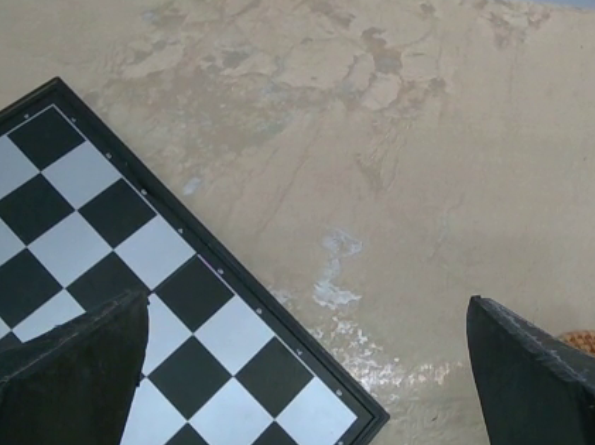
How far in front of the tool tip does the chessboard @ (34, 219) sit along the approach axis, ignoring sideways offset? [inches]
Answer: 5.7
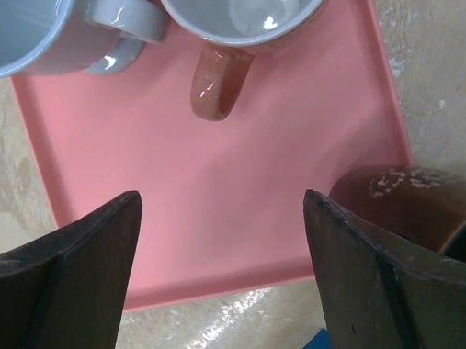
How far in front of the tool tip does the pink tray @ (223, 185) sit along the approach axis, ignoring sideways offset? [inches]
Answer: 1.9
